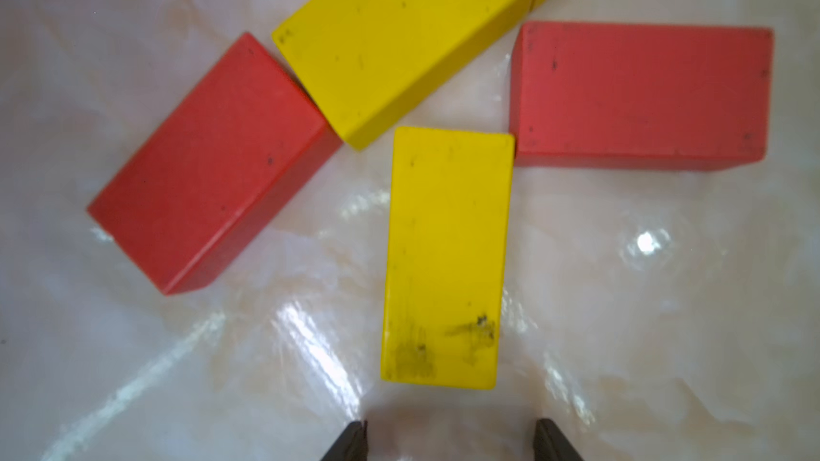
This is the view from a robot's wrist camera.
1. Is the slanted yellow oblong block @ (445,257) more than 1 centimetre wide, edge to edge?
Yes.
